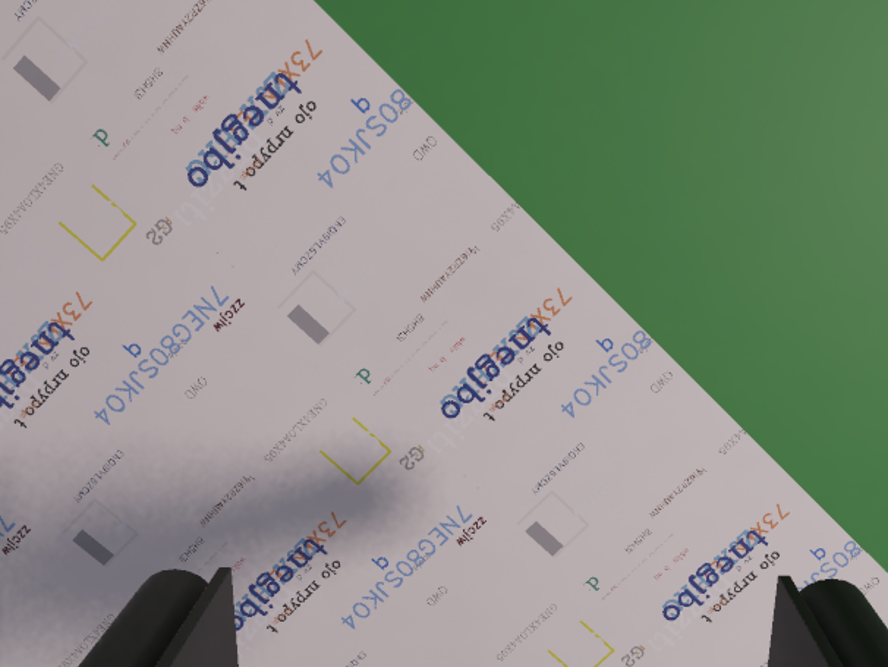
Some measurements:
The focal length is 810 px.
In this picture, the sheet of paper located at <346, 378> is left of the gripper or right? Left, I think.
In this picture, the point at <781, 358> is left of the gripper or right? Right, I think.
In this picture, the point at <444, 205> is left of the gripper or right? Left, I think.
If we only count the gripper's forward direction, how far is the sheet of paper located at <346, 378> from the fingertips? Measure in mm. 71 mm in the pointing direction.
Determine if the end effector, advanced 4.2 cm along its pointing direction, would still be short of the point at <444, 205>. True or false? True
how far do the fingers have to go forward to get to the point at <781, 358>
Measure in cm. 7 cm forward.
